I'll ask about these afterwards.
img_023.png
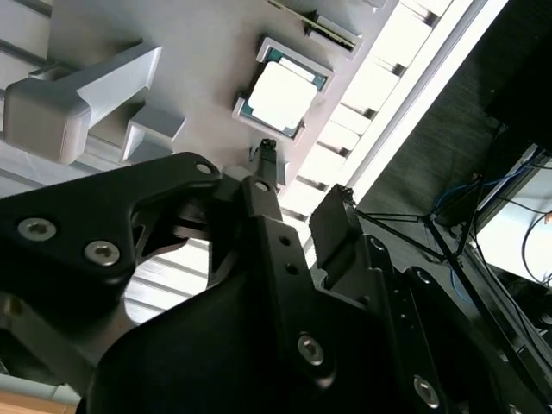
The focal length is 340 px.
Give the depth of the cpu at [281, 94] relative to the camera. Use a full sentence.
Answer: The z-distance from the camera to the cpu at [281, 94] is 257mm.
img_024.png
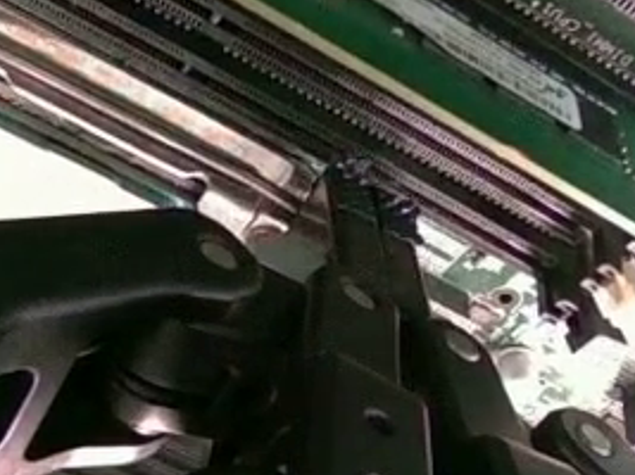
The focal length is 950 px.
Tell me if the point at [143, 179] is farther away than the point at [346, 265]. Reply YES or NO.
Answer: YES
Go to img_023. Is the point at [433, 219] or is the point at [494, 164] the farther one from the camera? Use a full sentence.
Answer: Between the point at [494, 164] and the point at [433, 219], the one that lies farther from the camera is the point at [433, 219].
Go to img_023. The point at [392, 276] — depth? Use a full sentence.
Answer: The distance from the camera to the point at [392, 276] comes out to 101mm.
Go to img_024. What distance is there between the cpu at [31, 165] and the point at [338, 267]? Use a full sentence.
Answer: The estimated distance from the point at [338, 267] to the cpu at [31, 165] is 61mm.
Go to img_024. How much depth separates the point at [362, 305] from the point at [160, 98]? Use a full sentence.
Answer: The distance from the camera to the point at [160, 98] minus the distance to the point at [362, 305] comes out to 34mm.
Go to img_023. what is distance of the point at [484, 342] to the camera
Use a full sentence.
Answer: As far as I can tell, the point at [484, 342] is 95mm from the camera.
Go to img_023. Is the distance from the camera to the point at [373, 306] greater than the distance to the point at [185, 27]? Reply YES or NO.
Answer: NO
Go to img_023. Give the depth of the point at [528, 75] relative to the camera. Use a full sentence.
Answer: As far as I can tell, the point at [528, 75] is 1018mm from the camera.
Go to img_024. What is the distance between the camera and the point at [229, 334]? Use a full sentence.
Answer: The point at [229, 334] sits 108mm from the camera.
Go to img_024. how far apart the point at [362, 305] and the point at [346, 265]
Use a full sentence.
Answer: The straight-line distance between the point at [362, 305] and the point at [346, 265] is 11mm.
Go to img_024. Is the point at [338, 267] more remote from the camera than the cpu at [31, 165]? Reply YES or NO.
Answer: NO
